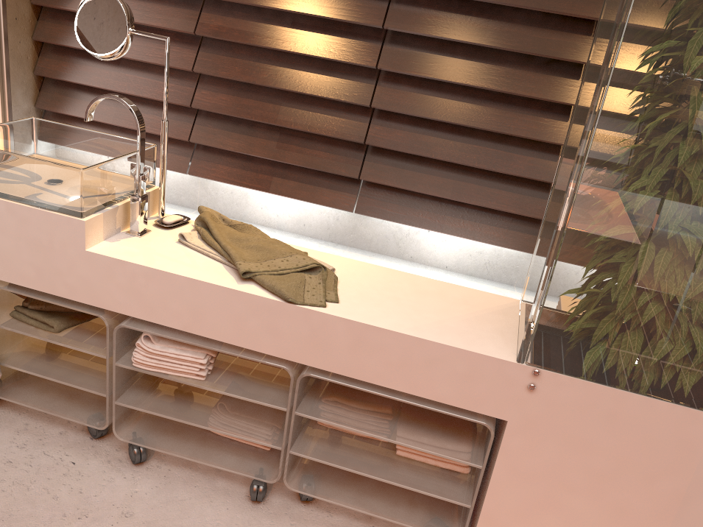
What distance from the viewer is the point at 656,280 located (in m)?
1.28

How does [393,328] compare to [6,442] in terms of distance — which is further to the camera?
[6,442]

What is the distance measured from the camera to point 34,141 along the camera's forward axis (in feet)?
6.41

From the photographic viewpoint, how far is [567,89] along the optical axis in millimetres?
3046

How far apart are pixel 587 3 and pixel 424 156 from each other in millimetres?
1005

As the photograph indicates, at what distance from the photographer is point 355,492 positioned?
1744 mm

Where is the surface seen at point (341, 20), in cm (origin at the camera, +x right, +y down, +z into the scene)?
(-5, -119, 318)

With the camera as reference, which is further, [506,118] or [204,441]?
[506,118]

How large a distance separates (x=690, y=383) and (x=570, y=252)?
373 millimetres

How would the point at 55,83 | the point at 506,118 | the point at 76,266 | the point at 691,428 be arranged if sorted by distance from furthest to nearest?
the point at 55,83 → the point at 506,118 → the point at 76,266 → the point at 691,428

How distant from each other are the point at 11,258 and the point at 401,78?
2152 mm

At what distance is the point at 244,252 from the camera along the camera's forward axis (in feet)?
5.56

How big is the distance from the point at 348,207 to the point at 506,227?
834 mm

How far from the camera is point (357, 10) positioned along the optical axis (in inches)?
125

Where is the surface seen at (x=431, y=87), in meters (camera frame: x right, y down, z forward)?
(0.40, -0.88, 3.25)

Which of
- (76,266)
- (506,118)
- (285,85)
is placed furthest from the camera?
(285,85)

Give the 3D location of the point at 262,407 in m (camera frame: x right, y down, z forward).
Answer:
(-0.25, 0.40, 1.83)

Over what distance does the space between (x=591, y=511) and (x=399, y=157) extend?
224 cm

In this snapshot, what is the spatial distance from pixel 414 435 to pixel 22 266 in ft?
3.58

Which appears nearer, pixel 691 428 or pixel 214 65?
pixel 691 428

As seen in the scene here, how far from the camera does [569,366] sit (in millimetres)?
1394

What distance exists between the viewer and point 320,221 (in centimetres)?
377

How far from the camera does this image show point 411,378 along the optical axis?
4.95 feet
